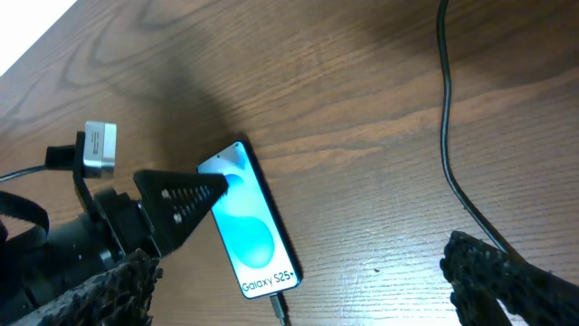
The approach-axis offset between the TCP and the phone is 178 millimeters.
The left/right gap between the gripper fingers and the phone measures 41 millimeters left.
